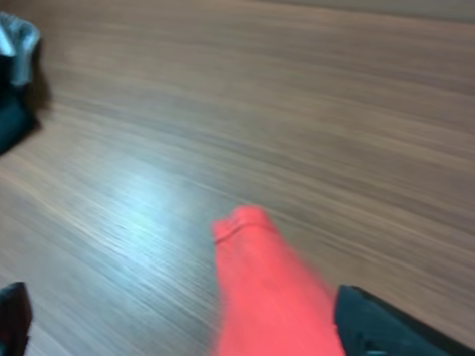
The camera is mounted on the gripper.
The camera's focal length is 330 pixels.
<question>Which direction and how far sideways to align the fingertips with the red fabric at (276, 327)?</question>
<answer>Right: 62 mm.</answer>
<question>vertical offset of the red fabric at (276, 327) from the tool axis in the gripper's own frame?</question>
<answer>Down: 123 mm.</answer>
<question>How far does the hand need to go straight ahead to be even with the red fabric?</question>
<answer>98 mm.</answer>
